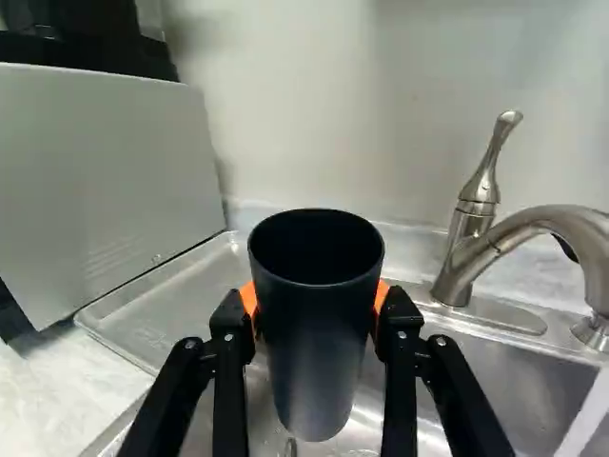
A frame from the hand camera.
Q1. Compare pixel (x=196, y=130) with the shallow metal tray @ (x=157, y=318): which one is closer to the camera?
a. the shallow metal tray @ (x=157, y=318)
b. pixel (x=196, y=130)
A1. a.

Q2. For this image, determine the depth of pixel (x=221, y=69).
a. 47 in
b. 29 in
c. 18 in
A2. c.

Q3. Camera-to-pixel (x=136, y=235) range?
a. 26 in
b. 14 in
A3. b.

